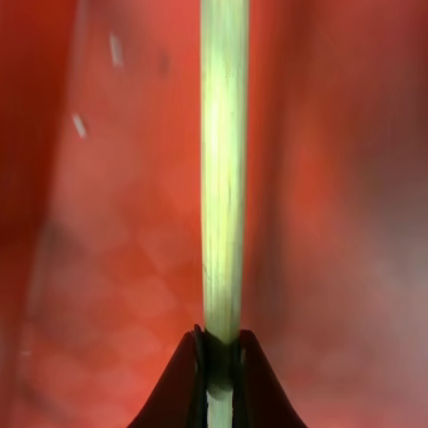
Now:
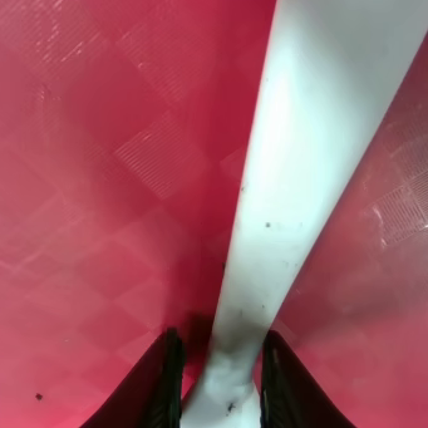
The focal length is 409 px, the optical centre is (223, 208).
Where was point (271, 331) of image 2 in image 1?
on the gripper
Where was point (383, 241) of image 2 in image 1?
out of view
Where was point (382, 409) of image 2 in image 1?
out of view
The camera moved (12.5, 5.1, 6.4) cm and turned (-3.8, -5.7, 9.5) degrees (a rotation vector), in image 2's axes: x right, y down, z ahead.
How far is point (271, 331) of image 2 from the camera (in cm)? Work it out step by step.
Match in image 1: it moves with the camera, so can't triangulate
Depth ≈ 9.3 cm
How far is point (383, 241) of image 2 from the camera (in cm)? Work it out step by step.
Match in image 1: out of view, so can't triangulate
Depth ≈ 8.4 cm
